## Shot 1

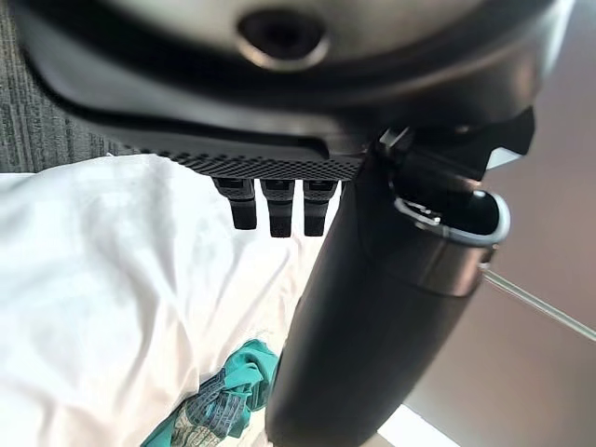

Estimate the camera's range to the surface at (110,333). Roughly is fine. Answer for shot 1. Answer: 244 mm
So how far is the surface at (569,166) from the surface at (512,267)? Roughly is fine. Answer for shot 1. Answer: 332 mm
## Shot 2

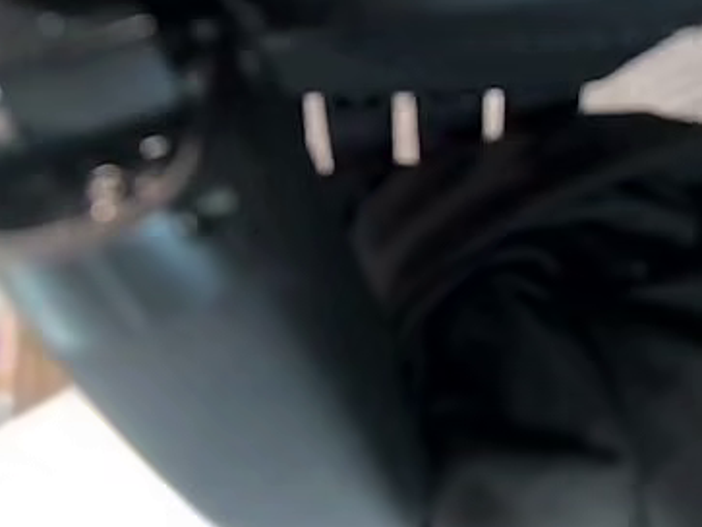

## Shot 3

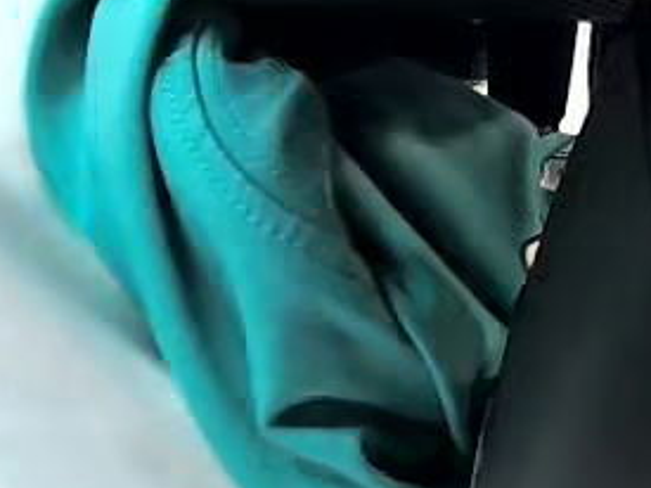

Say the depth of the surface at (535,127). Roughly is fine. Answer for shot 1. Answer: 56 mm
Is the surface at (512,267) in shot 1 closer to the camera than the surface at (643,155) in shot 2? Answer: nope
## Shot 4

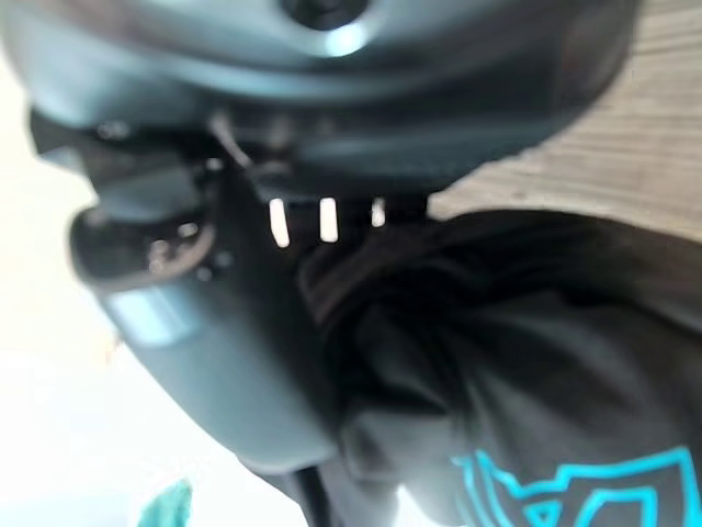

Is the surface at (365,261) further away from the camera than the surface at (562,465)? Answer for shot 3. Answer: yep
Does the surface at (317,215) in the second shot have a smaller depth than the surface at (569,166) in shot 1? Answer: yep
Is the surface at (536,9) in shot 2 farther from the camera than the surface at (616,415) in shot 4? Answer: nope
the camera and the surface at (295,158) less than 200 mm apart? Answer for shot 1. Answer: yep
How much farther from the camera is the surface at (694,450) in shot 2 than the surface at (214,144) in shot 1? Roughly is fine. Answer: 26 mm
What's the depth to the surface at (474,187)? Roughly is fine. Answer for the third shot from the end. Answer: 106 mm
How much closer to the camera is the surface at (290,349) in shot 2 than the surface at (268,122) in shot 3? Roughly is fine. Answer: 22 mm
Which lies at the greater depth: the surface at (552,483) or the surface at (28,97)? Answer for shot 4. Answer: the surface at (552,483)
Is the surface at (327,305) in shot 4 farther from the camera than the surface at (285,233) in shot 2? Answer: yep
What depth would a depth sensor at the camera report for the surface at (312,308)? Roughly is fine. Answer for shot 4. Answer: 96 mm
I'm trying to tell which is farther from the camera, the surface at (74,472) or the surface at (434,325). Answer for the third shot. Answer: the surface at (74,472)
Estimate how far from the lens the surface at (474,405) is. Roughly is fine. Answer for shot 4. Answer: 84 mm
